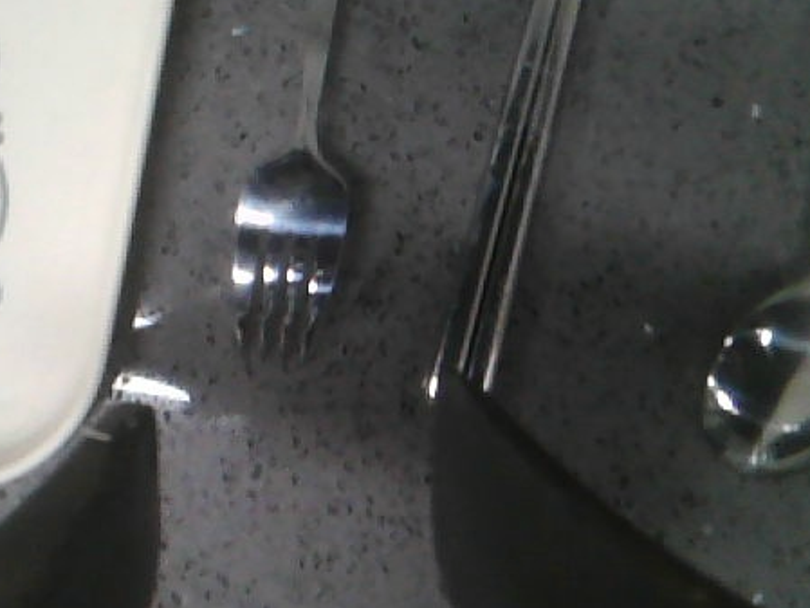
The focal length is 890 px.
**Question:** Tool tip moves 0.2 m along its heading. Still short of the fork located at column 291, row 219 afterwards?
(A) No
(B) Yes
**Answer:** A

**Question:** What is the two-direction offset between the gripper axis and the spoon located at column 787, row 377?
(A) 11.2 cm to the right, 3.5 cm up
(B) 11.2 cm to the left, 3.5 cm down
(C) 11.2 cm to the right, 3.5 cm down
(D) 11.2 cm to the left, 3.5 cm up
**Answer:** C

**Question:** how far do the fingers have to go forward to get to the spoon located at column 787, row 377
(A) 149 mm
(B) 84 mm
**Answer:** B

